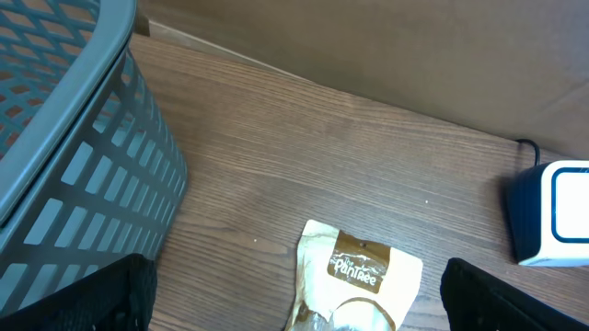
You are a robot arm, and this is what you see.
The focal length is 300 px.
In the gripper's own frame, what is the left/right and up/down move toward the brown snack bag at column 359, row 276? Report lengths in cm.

Right by 7.6 centimeters; down by 20.3 centimeters.

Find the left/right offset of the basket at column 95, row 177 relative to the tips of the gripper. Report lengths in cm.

Left by 13.0 centimeters.

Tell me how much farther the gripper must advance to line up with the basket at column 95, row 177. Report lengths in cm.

9.9 centimeters.

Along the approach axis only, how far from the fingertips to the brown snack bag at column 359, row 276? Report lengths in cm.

19.2 centimeters.

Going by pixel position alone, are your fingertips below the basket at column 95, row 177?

Yes.

